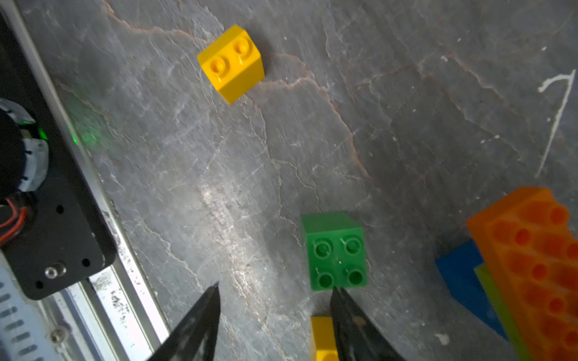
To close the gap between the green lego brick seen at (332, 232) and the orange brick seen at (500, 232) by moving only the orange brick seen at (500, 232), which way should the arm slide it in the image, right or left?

Left.

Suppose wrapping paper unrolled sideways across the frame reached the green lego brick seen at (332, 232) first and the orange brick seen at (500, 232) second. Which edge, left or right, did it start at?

Left.

